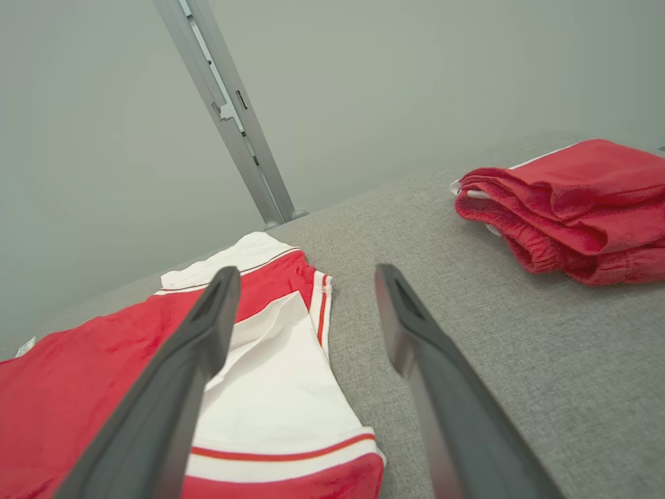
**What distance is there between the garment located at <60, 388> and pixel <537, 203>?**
Approx. 39.3 cm.

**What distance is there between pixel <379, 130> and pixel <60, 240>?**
Approx. 71.2 cm.

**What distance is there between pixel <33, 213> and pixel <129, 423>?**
Approx. 82.6 cm.

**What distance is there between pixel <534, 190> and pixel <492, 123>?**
Approx. 57.3 cm.

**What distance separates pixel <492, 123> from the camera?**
Approx. 71.6 cm.

